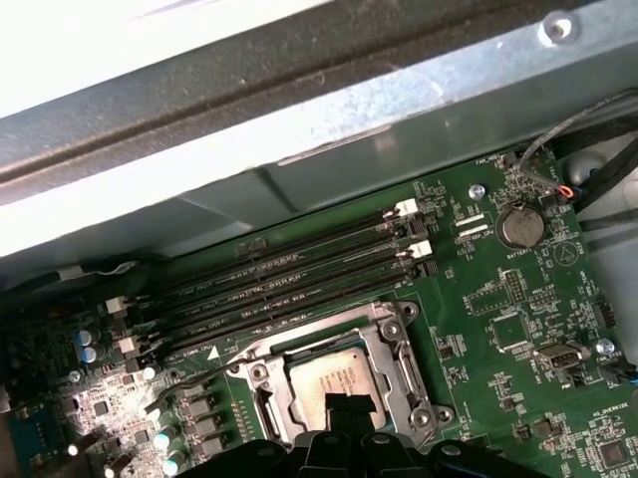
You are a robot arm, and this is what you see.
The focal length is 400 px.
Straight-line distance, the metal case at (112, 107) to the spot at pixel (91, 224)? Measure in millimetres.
Roughly 17 millimetres
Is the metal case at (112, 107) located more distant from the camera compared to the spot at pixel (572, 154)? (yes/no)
No
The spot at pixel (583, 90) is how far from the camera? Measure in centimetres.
Roughly 13.4 centimetres
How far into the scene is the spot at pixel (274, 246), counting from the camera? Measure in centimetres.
Roughly 20.2 centimetres
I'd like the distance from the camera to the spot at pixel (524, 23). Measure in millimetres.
Roughly 54 millimetres
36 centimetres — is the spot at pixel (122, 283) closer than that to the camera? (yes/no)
Yes
